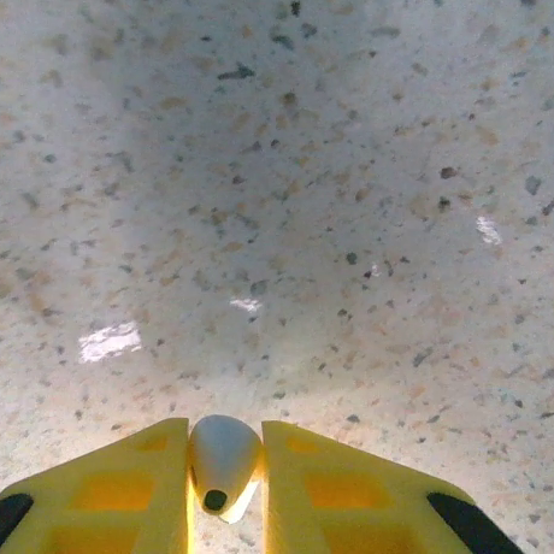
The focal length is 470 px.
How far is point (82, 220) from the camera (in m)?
0.085
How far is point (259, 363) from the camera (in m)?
0.099
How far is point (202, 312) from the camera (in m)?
0.093
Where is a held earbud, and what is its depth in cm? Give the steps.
Pixel: (224, 458)
Opposite edges: (226, 416), (226, 522)
Span in pixels = 522 − 416 = 106 px
Actual span ≈ 2.2 cm
Depth = focal length × actual span ÷ span in pixels = 470 × 2.2 ÷ 106 = 9.8 cm
